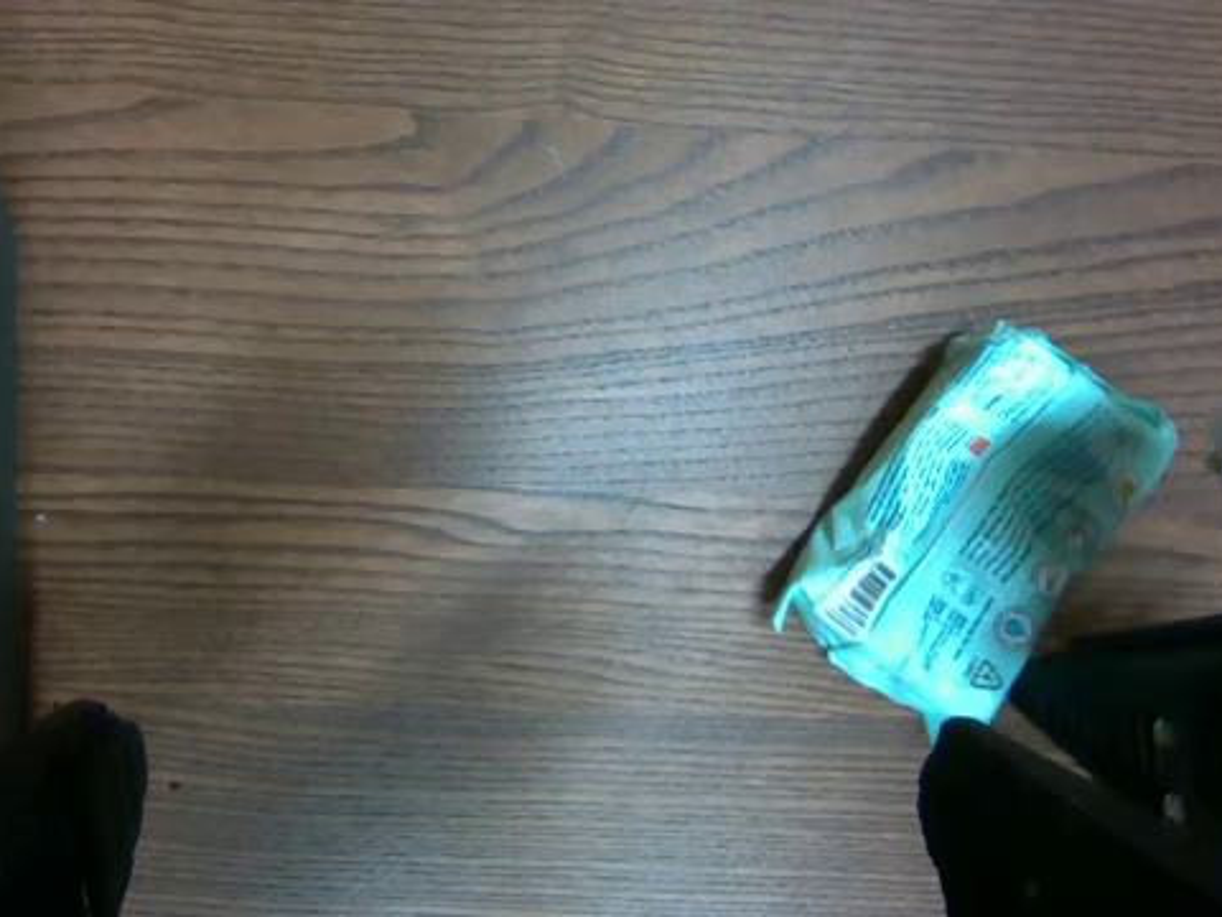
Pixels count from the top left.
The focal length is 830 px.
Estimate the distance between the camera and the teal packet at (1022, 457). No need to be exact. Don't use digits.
Twenty-five centimetres
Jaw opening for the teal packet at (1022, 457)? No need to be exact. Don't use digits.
Seven centimetres
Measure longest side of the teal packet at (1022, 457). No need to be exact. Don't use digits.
Twelve centimetres
